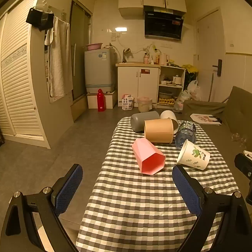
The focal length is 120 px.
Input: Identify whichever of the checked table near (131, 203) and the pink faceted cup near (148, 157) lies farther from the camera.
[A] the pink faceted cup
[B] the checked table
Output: A
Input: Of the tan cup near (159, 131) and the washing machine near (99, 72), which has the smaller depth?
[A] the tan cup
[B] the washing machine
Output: A
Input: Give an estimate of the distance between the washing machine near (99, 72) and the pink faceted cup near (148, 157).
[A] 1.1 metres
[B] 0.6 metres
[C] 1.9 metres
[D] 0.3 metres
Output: C
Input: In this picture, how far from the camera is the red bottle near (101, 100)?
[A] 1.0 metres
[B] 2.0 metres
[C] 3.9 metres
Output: B
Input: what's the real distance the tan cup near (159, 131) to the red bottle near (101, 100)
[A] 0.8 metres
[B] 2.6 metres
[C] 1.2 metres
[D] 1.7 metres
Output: D
